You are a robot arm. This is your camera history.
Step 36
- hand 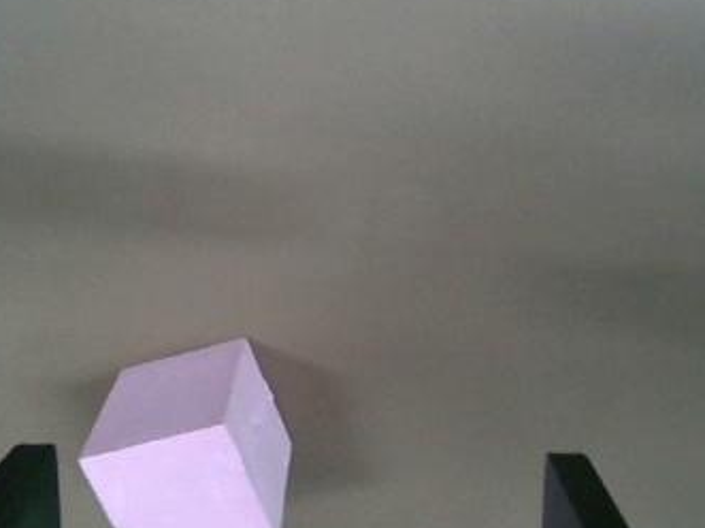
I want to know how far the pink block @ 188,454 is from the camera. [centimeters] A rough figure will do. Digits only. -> 31
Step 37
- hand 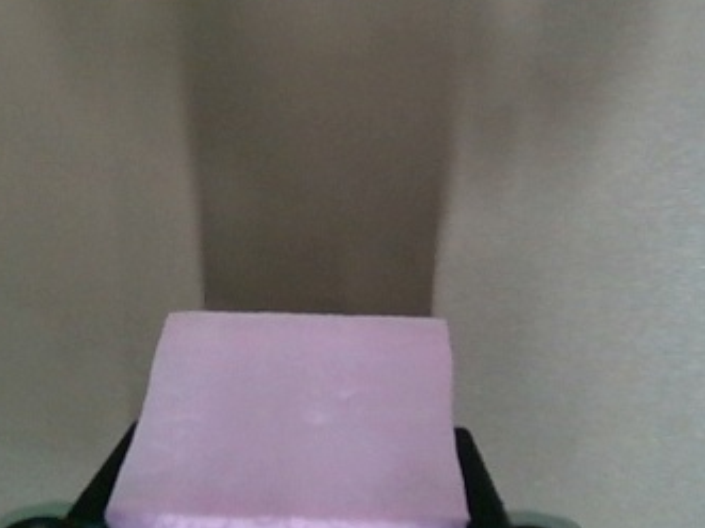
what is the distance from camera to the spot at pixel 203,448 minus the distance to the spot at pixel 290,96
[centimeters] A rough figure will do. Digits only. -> -5
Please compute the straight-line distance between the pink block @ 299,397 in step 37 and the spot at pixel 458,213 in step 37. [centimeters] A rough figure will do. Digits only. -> 6
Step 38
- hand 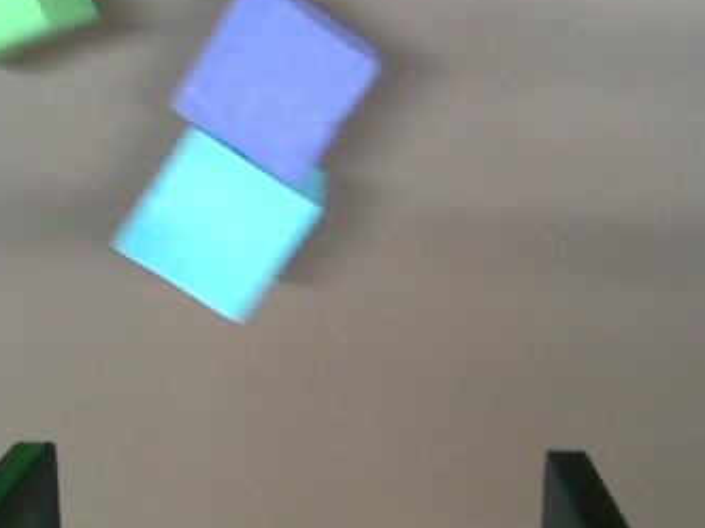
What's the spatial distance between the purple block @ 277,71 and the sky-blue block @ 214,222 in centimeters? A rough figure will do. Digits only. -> 7
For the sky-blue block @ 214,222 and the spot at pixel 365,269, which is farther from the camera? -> spot at pixel 365,269
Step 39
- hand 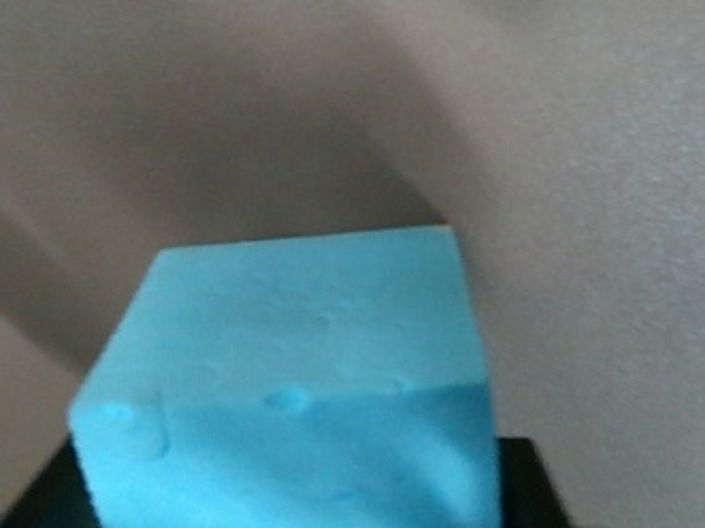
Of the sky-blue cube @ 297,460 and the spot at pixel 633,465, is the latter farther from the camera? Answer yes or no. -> yes
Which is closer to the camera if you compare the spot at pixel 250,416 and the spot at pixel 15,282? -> spot at pixel 250,416
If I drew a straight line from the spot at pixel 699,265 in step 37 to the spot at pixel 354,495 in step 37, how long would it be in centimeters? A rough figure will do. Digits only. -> 10
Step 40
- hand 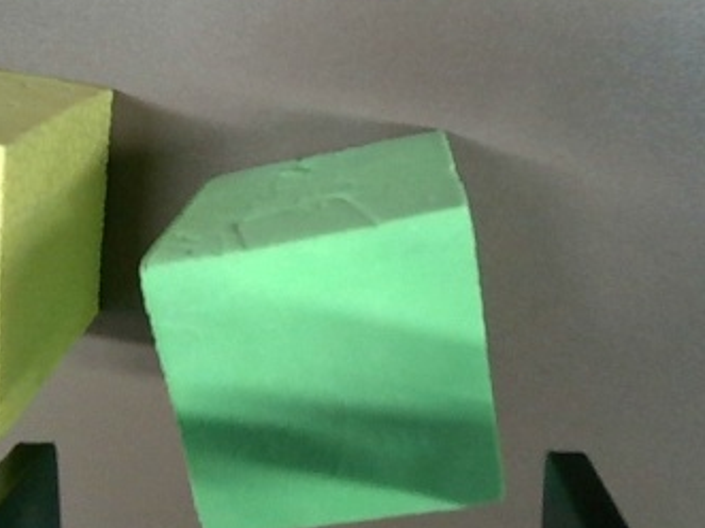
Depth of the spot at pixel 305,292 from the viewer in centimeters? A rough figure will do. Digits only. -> 15
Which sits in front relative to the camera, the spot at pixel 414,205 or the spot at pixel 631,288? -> spot at pixel 414,205
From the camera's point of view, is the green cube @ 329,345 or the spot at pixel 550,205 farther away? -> spot at pixel 550,205
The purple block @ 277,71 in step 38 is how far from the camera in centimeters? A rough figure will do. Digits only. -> 31
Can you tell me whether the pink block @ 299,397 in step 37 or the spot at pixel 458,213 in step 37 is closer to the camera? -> pink block @ 299,397 in step 37
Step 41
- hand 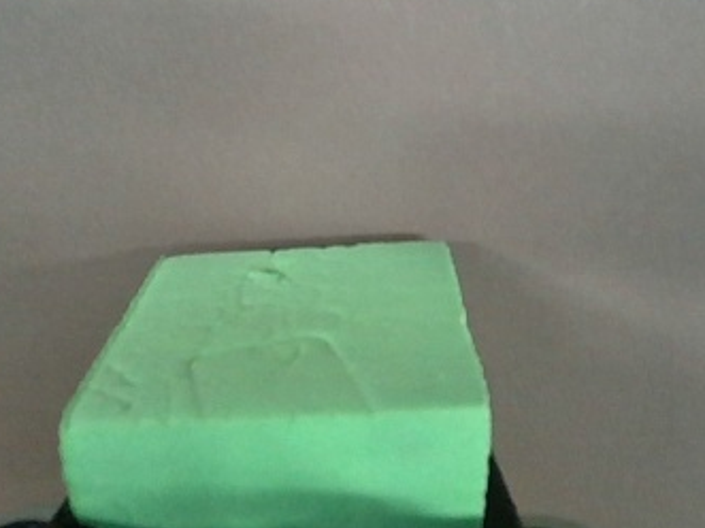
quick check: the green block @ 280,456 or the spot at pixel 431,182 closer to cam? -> green block @ 280,456
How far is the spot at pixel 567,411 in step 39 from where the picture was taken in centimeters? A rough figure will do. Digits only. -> 19
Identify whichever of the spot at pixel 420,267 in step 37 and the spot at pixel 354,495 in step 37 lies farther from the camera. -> spot at pixel 420,267 in step 37
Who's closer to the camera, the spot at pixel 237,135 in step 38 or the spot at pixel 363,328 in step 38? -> spot at pixel 237,135 in step 38
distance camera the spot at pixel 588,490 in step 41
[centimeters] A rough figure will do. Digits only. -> 19
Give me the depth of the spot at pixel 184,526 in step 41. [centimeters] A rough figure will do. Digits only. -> 12
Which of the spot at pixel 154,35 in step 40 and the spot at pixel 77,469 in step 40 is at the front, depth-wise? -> spot at pixel 154,35 in step 40
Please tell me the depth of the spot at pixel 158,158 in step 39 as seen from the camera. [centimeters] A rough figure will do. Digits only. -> 17
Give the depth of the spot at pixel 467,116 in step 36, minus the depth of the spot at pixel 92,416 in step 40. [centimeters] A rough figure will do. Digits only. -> 8
